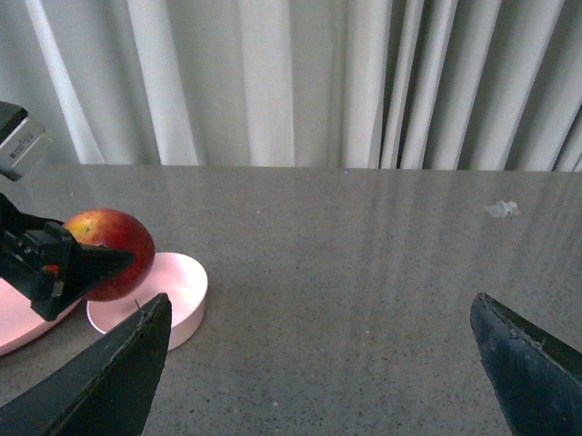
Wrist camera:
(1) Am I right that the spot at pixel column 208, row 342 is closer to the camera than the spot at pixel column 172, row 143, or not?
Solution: Yep.
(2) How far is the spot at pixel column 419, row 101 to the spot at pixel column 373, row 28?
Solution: 6 in.
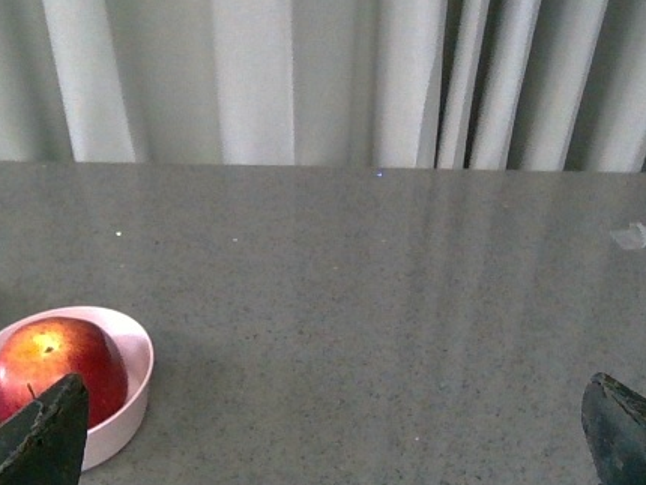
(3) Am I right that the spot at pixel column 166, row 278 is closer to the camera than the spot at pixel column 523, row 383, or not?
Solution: Nope.
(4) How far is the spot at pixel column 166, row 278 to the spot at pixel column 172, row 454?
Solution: 8 in.
